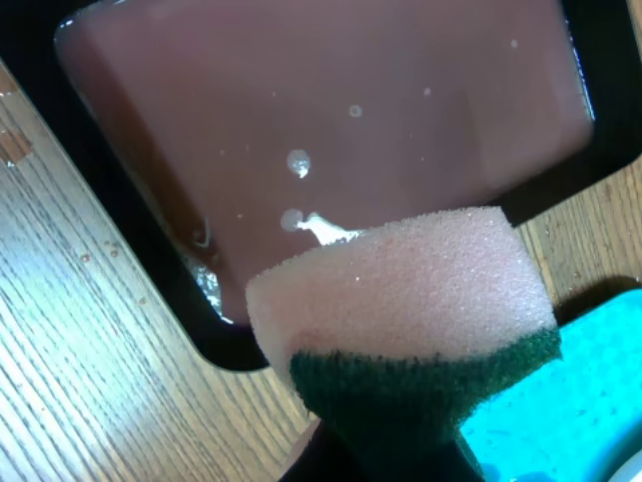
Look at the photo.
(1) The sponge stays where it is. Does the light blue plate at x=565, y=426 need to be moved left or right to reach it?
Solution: left
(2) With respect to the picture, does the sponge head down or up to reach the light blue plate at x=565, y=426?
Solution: down
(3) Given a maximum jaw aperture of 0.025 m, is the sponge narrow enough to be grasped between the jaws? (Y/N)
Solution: N.
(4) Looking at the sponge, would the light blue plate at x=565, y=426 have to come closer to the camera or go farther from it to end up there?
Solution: closer
